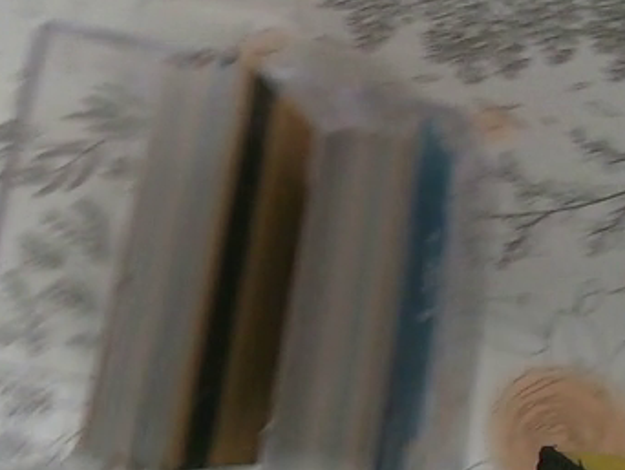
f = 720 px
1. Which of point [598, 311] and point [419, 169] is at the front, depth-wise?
point [419, 169]
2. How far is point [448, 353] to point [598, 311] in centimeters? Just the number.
4.4
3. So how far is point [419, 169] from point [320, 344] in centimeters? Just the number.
4.5
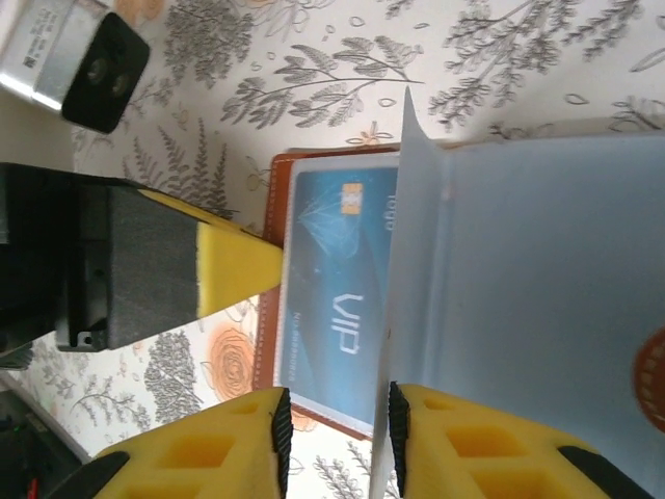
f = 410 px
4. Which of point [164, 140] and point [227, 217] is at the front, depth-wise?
point [227, 217]
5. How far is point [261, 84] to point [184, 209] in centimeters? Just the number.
7.5
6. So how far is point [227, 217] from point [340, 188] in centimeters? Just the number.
8.0
